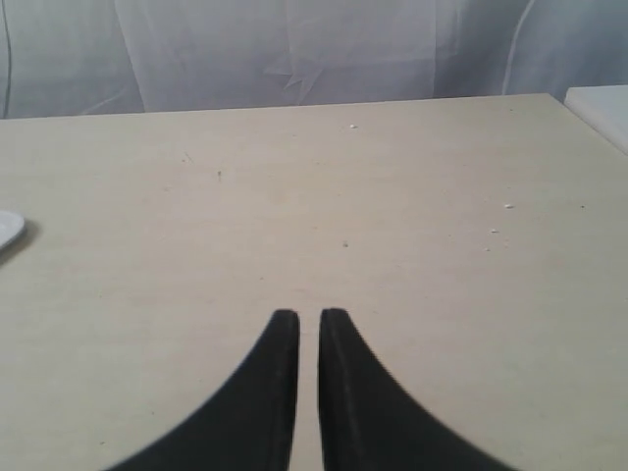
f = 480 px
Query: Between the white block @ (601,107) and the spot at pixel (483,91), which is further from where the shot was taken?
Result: the spot at pixel (483,91)
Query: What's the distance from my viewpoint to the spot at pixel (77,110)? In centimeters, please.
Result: 85.2 cm
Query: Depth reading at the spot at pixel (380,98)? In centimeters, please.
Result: 81.0 cm
